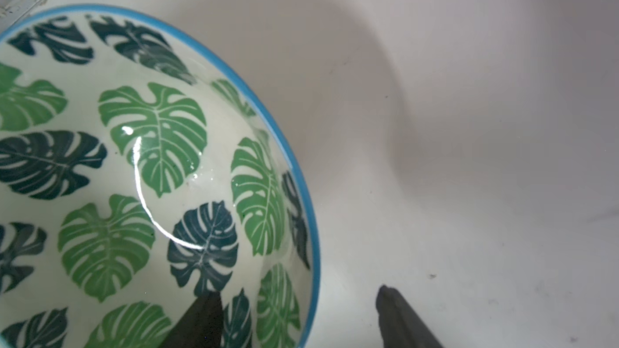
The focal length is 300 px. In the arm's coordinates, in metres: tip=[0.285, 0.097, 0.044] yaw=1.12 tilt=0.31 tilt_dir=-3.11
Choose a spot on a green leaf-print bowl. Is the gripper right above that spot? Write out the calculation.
Green leaf-print bowl: pixel (130, 168)
Spot straight below the gripper: (301, 303)
Offset right in the image: about -0.080 m
Offset up in the image: about 0.030 m
Image right, in the arm's axes = (cos(yaw), sin(yaw)) = (cos(1.12), sin(1.12)) = (0.436, 0.900)
Image up, in the arm's axes = (-sin(yaw), cos(yaw)) = (-0.900, 0.436)
Move = offset right * image right + offset up * image up = -0.080 * (0.436, 0.900) + 0.030 * (-0.900, 0.436) = (-0.062, -0.059) m
Target = tip + move = (0.285, 0.097) + (-0.062, -0.059) = (0.223, 0.038) m
Distance to move = sqrt((-0.062)^2 + (-0.059)^2) = 0.086 m
Lined up (within 0.02 m)? 0.086 >= 0.02, so no
